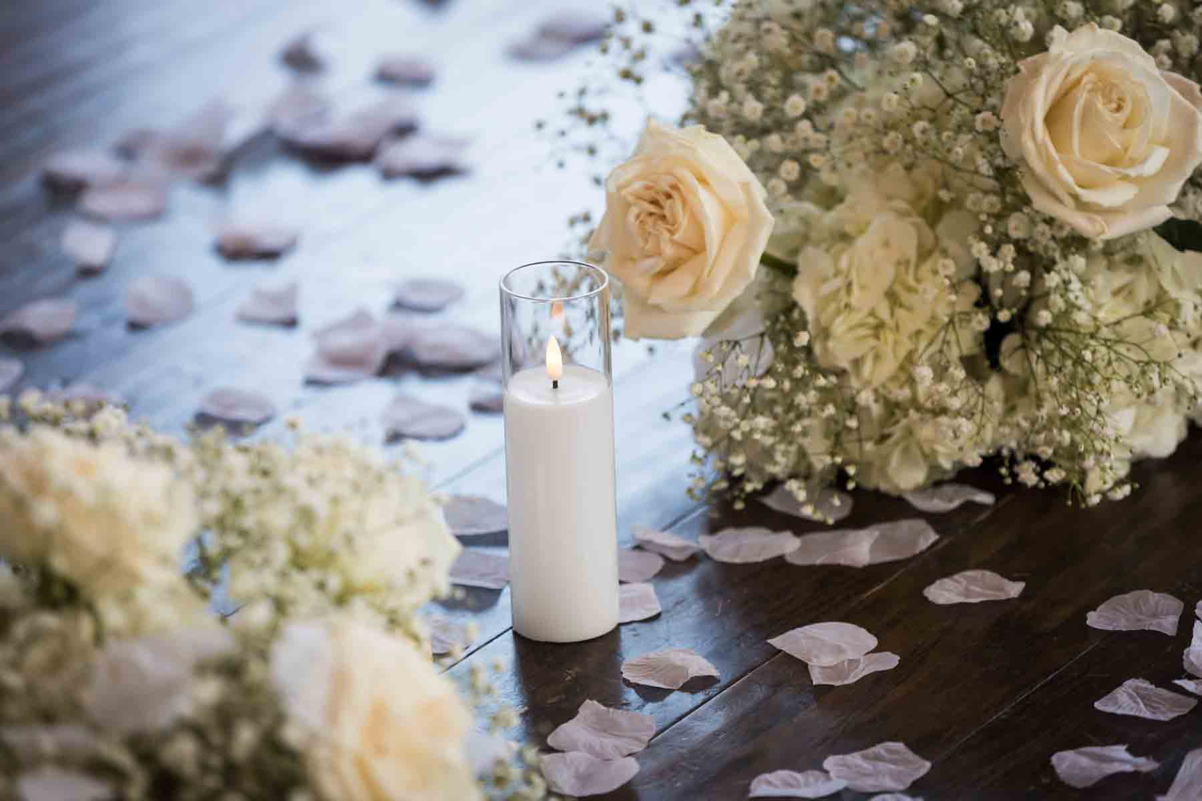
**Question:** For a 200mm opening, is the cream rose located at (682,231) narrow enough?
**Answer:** yep

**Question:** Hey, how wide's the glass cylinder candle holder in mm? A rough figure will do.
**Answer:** 50

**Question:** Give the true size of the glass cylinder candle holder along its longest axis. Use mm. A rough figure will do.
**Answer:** 180

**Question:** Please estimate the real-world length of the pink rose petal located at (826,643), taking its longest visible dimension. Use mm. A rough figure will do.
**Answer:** 52

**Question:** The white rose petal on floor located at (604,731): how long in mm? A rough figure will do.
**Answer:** 49

